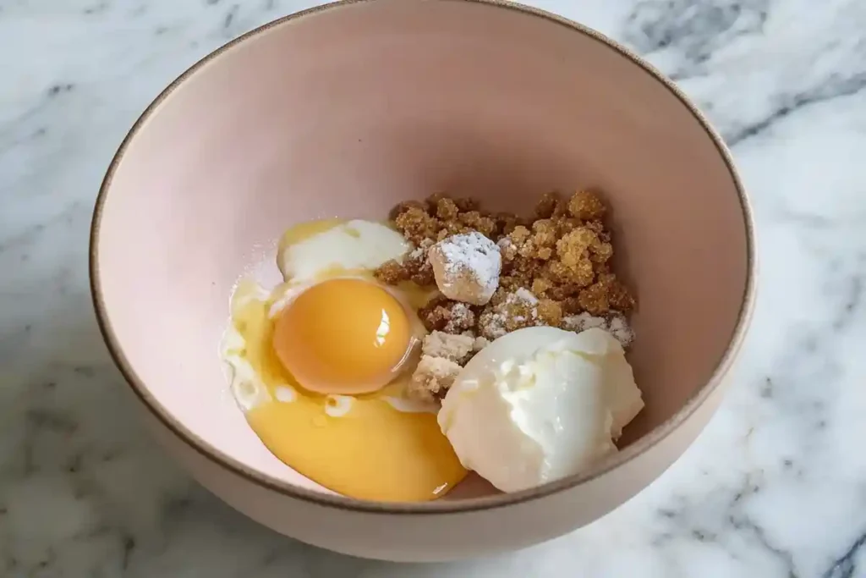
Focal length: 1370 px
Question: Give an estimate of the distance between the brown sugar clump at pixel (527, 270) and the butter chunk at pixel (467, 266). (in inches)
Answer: 0.8 inches

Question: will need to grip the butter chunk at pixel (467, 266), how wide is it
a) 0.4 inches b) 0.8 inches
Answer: b)

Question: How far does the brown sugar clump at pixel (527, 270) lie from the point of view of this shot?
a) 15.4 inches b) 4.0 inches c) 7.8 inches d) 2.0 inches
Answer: a)

